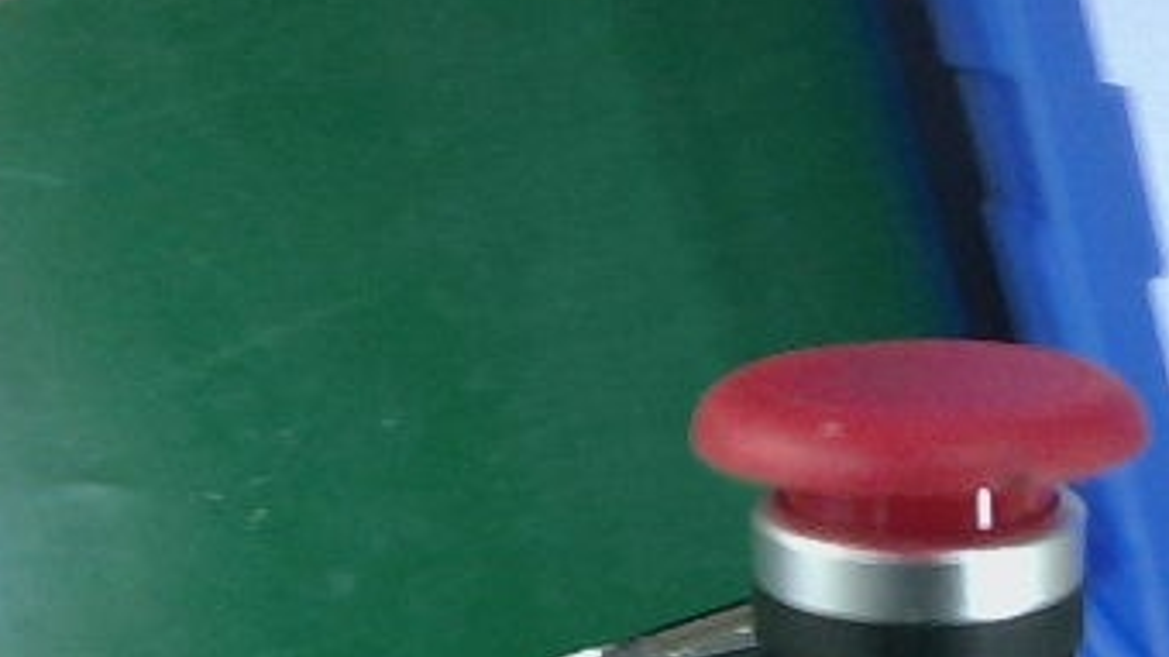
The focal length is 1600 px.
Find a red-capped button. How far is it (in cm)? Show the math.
Pixel: (888, 442)
Opposite edges: (696, 443), (1143, 443)
Apparent size = 1143 - 696 = 447 px
True size ≈ 4.1 cm
Distance = focal length * true size / apparent size = 1600 * 4.1 / 447 = 14.7 cm
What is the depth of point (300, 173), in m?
0.293
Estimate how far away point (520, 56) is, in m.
0.290
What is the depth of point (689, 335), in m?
0.305
